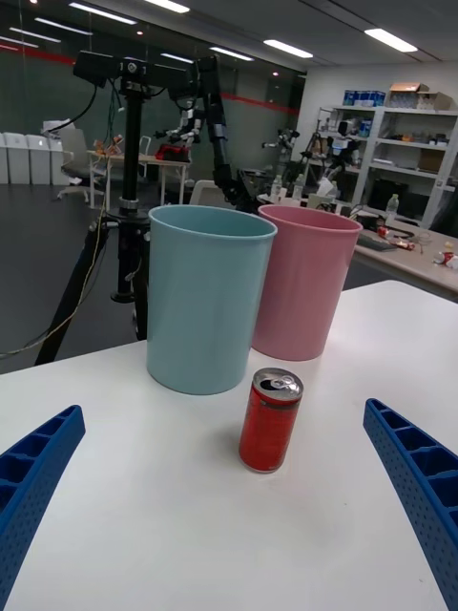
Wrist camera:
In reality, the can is 5 centimetres wide.
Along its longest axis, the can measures 11 centimetres.
